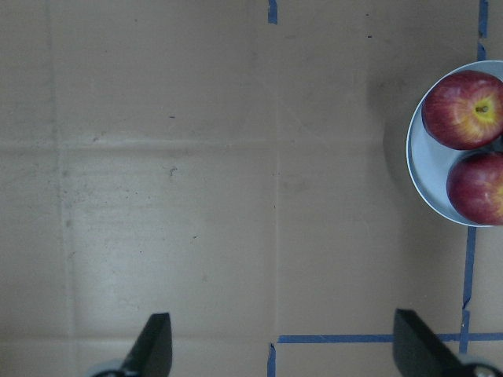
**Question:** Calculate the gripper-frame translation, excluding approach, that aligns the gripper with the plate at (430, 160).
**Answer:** 18.7cm right / 6.4cm up

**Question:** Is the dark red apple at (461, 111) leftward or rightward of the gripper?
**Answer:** Right

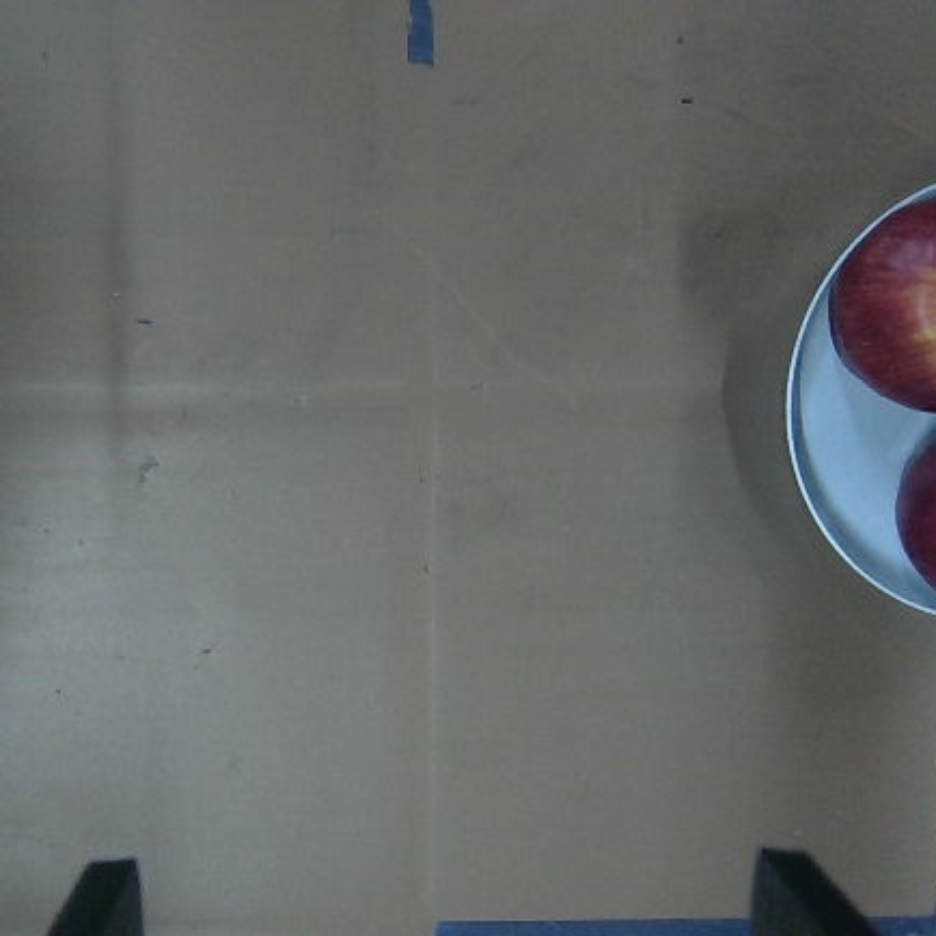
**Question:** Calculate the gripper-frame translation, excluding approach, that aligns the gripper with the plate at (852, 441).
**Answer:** 18.7cm right / 6.4cm up

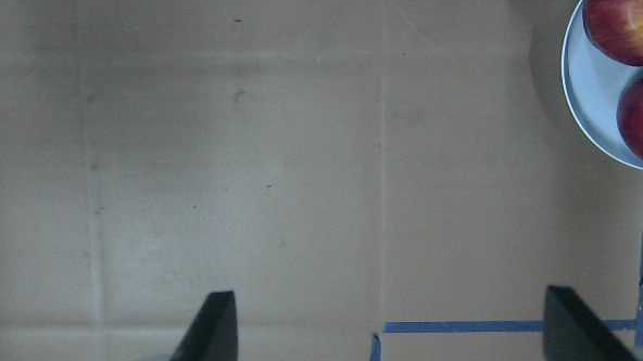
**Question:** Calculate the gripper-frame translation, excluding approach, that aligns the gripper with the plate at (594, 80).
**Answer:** 18.7cm right / 6.4cm up

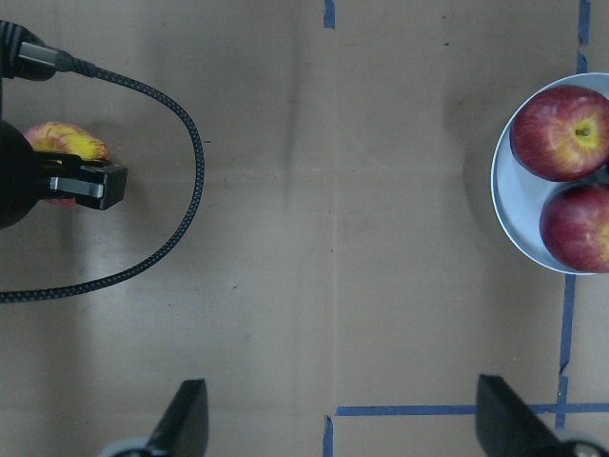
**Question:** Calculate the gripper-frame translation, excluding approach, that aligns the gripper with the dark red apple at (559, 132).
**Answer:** 18.7cm right / 11.5cm up

